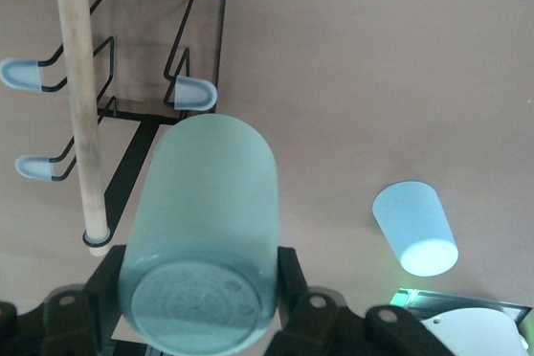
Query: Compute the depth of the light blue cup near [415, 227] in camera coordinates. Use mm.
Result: 386mm
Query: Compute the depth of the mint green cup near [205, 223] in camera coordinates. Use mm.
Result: 132mm
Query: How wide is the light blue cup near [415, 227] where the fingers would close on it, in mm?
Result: 67mm
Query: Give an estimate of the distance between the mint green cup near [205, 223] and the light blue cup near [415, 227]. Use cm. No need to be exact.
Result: 33cm
